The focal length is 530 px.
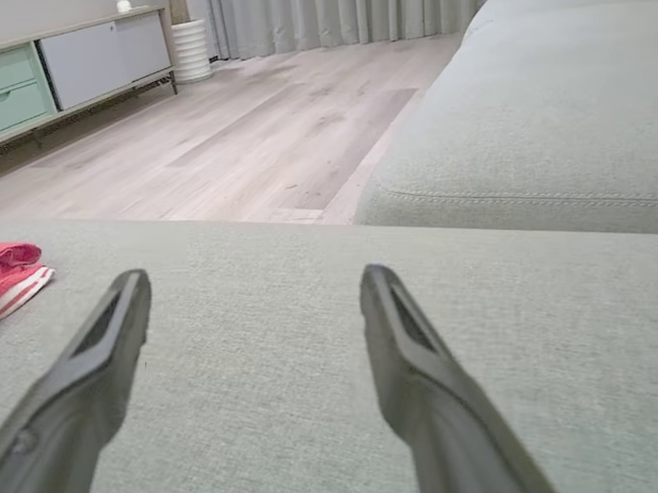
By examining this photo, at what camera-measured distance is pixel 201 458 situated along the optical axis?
23.0 centimetres

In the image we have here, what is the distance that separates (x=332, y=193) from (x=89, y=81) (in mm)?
1566

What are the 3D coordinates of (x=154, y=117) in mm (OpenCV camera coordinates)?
(-882, -654, 2557)

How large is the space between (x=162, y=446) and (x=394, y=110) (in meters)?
1.936

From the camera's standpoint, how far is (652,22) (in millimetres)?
1022

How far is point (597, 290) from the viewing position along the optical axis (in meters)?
0.322

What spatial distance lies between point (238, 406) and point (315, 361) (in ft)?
0.157

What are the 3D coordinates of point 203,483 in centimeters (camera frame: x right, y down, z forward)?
(-5.4, 10.2, 21.9)

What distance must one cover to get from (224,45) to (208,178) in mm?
2580

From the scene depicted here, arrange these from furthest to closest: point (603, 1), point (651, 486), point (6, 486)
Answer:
point (603, 1) → point (651, 486) → point (6, 486)

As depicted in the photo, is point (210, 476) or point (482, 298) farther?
point (482, 298)

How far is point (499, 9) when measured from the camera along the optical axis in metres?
1.683

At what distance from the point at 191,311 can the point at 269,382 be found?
0.302ft

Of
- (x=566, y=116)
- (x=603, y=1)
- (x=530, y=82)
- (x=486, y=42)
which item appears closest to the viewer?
(x=566, y=116)

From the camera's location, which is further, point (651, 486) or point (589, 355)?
point (589, 355)

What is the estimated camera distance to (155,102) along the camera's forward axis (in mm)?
2842

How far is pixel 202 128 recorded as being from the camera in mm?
2225

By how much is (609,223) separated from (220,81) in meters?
2.945

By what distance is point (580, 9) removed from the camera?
4.214 feet

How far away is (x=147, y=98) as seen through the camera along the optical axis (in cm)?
298.3

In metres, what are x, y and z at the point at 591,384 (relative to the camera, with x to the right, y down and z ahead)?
(0.117, 0.062, 0.256)

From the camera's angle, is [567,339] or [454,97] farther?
[454,97]

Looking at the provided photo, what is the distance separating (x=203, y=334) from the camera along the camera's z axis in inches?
12.15
